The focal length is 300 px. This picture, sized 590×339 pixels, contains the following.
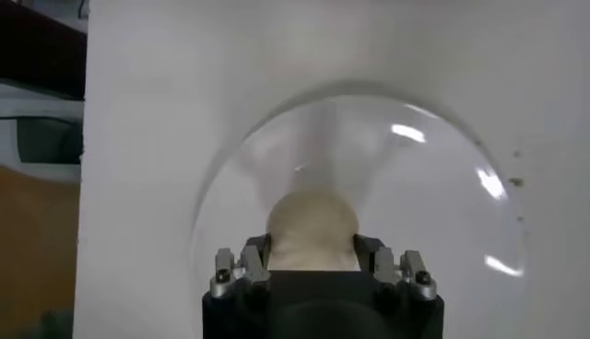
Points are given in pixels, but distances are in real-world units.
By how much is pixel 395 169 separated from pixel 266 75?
6.22 inches

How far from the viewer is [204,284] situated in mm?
291

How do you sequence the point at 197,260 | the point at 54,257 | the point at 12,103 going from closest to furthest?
the point at 197,260, the point at 12,103, the point at 54,257

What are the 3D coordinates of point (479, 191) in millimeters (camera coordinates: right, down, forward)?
(171, 19, 283)

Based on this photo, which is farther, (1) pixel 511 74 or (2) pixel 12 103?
(2) pixel 12 103

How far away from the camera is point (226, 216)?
0.948ft

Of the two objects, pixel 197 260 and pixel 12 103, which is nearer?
pixel 197 260

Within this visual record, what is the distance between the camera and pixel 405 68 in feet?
1.014

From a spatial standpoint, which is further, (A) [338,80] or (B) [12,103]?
(B) [12,103]

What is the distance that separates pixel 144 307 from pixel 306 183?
0.658ft

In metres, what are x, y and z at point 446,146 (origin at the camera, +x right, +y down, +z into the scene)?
(0.139, -0.022, 0.282)

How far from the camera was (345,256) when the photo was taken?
0.744 feet

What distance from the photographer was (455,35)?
1.024 feet

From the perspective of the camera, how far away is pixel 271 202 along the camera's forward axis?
0.296 meters

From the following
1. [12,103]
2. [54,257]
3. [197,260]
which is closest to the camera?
[197,260]

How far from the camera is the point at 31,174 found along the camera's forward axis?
2.562ft

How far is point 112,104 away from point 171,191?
104 mm

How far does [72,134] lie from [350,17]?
2.628 ft

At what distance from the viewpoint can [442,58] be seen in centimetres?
31.1

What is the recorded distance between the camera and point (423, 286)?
0.475 ft

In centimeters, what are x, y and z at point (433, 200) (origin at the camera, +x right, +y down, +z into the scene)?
(13.4, 2.9, 29.9)

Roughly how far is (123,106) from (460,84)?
34.4 centimetres

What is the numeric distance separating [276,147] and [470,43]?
0.231 metres
